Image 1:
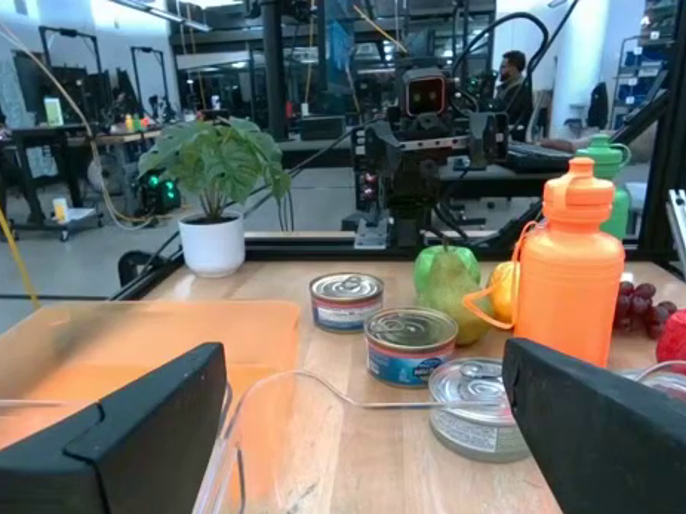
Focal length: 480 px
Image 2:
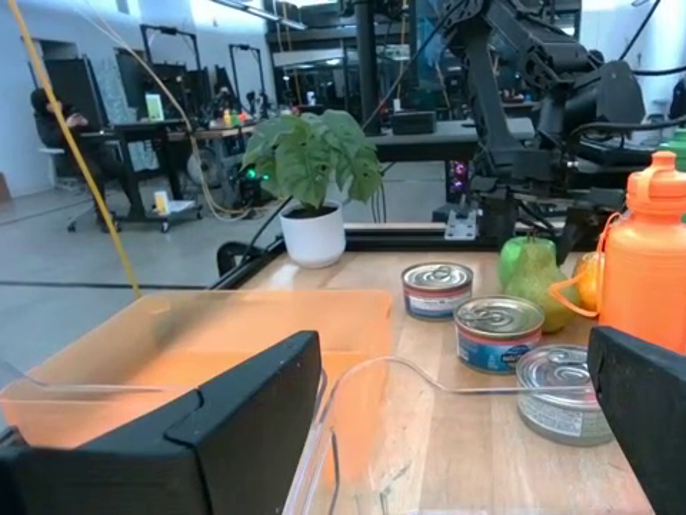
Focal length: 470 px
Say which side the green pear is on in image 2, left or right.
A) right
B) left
A

